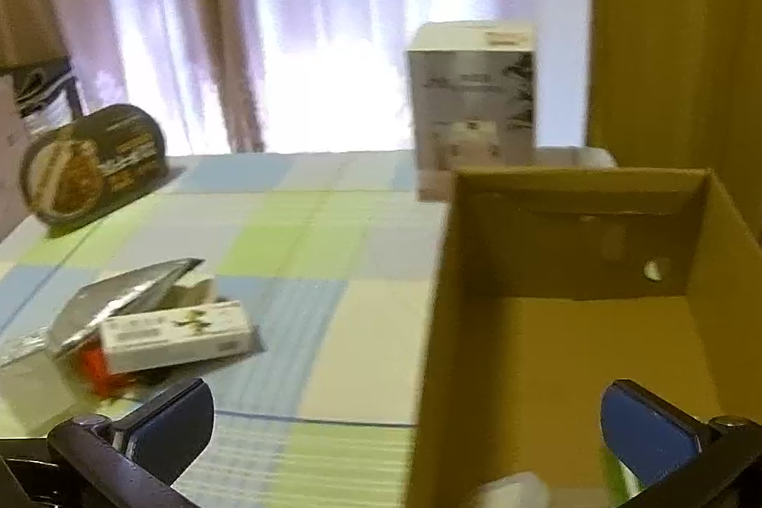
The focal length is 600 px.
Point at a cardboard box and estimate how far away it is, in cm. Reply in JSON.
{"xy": [469, 69], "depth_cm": 57.9}
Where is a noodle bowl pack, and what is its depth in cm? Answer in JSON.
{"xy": [101, 162], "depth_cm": 69.2}
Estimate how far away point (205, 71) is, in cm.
156.9
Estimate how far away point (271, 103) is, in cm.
160.6
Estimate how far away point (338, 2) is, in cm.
149.6
